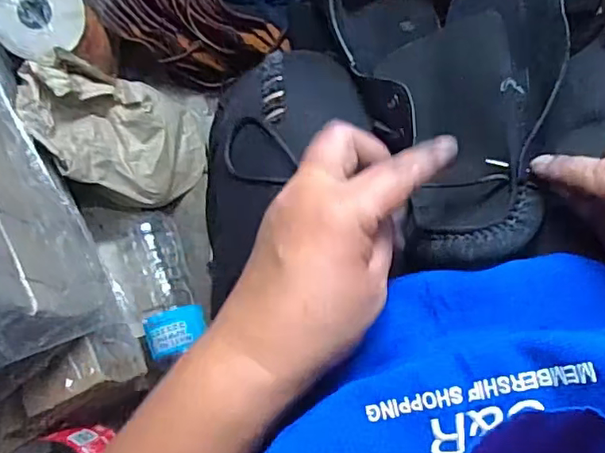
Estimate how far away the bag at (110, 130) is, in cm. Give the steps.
Opposite edges: (15, 98), (204, 173)
True span ≈ 24.4 cm
Span in pixels = √((204 − 15)² + (173 − 98)²) = 203 px
Focal length ≈ 560 px
Distance from the camera = focal length × true span ÷ span in pixels = 560 × 24.4 ÷ 203 = 67.3 cm
